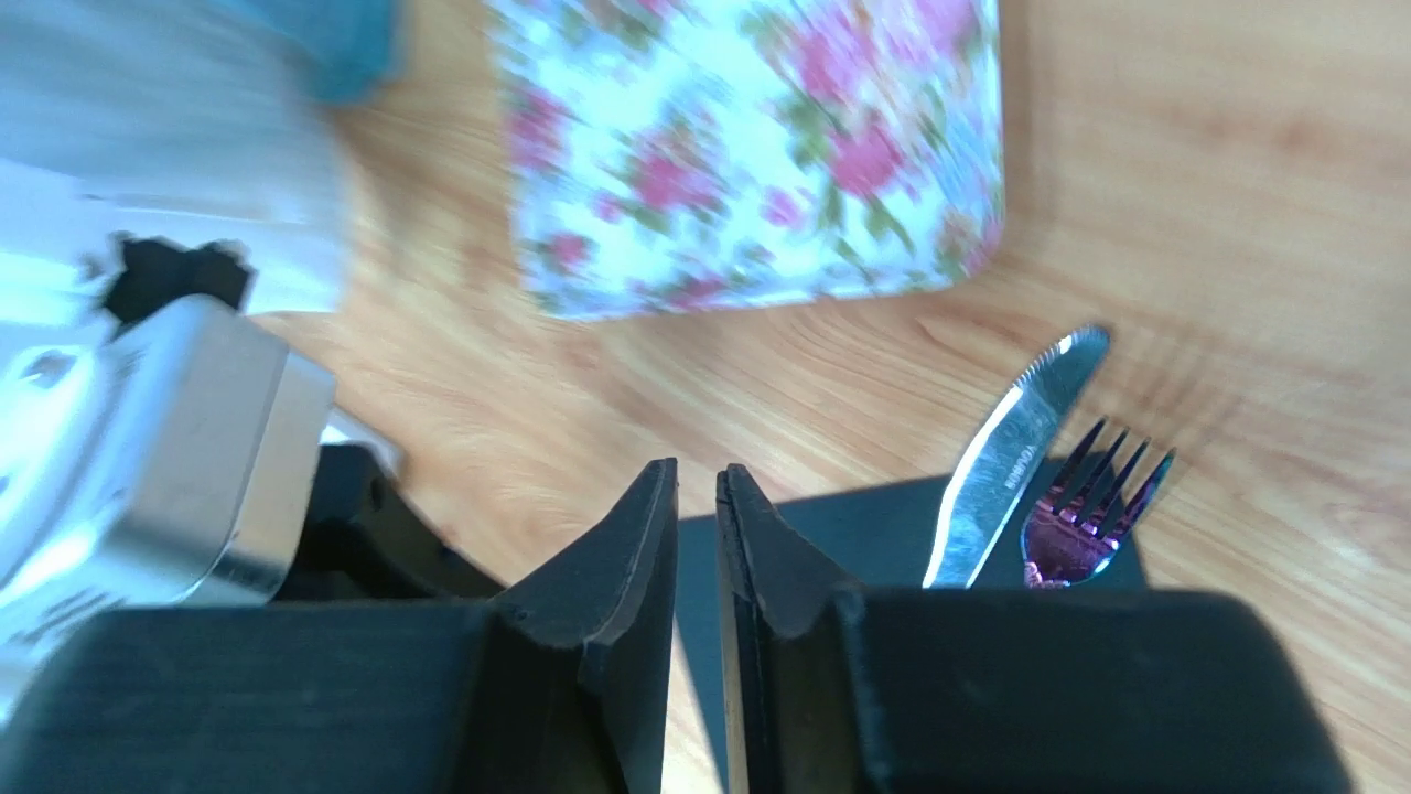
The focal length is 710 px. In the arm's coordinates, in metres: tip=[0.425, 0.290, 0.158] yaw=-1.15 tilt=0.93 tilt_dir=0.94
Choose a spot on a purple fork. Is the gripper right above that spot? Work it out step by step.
Purple fork: pixel (1070, 542)
Spot straight below the gripper: (906, 406)
Gap right in the picture ≈ 0.056 m
Gap up in the picture ≈ -0.041 m
Picture right, in the arm's axes = (cos(yaw), sin(yaw)) = (cos(-1.15), sin(-1.15)) = (0.408, -0.913)
Picture up, in the arm's axes = (-sin(yaw), cos(yaw)) = (0.913, 0.408)
Move = gap right × picture right + gap up × picture up = 0.056 × (0.408, -0.913) + (-0.041) × (0.913, 0.408) = (-0.015, -0.068) m
Goal = tip + move = (0.425, 0.290) + (-0.015, -0.068) = (0.410, 0.222) m
Length of the move = √((-0.015)² + (-0.068)²) = 0.070 m
Lined up (within 0.02 m)? 0.070 ≥ 0.02, so no
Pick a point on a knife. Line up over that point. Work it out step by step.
Knife: pixel (1001, 459)
Spot straight below the gripper: (906, 406)
Gap right in the picture ≈ 0.033 m
Gap up in the picture ≈ -0.016 m
Picture right, in the arm's axes = (cos(yaw), sin(yaw)) = (cos(-1.15), sin(-1.15)) = (0.408, -0.913)
Picture up, in the arm's axes = (-sin(yaw), cos(yaw)) = (0.913, 0.408)
Move = gap right × picture right + gap up × picture up = 0.033 × (0.408, -0.913) + (-0.016) × (0.913, 0.408) = (-0.001, -0.037) m
Goal = tip + move = (0.425, 0.290) + (-0.001, -0.037) = (0.424, 0.253) m
Length of the move = √((-0.001)² + (-0.037)²) = 0.037 m
Lined up before the move (within 0.02 m)? 0.037 ≥ 0.02, so no
